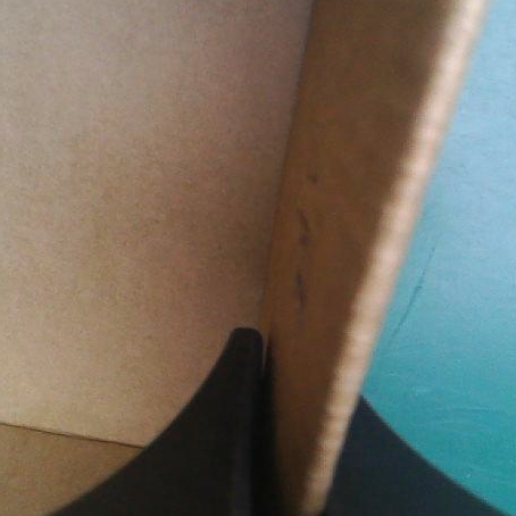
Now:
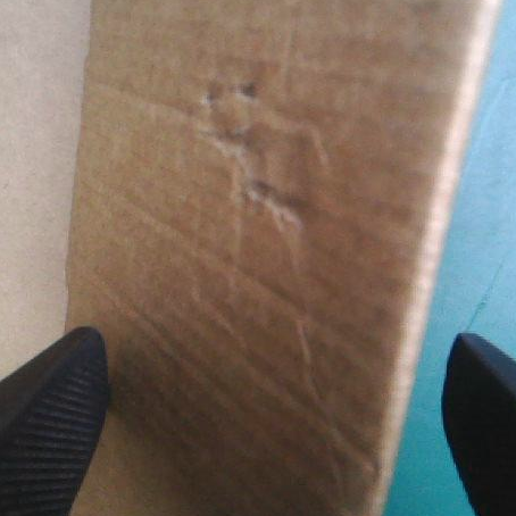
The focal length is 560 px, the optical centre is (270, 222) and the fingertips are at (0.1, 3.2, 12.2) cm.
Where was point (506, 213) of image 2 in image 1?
[434, 198]
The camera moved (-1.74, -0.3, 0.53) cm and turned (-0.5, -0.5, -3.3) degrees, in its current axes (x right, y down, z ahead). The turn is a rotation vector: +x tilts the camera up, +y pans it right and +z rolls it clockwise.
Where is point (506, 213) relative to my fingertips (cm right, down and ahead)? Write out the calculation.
Match in image 1: (434, 198)
Lens distortion: small
Without the rotation = (434, 198) rotated by (0.5, 0.5, 3.3) degrees = (441, 203)
Disparity in x = 441 − 506 = -65 px
Pixels from centre = 441 − 270 = 171 px
Depth = (focal length × move right − pixels from centre × move ahead) ÷ disparity = (560 × (-1.74) − 171 × 0.53) ÷ (-65) = (-974.4 − 90.63) ÷ (-65) = -1065.03 ÷ (-65) = 16.4 cm
Right of the camera = (x − centre x) × depth ÷ focal length = (506 − 270) × 16.4 ÷ 560 = 6.9 cm
Down from the camera = (y − centre y) × depth ÷ focal length = (213 − 222) × 16.4 ÷ 560 = -0.3 cm
Offset = (right, down, depth) − fingertips = (6.9, -0.3, 16.4) − (0.1, 3.2, 12.2) = (6.8, -3.5, 4.2) cm
Between the fingers? no
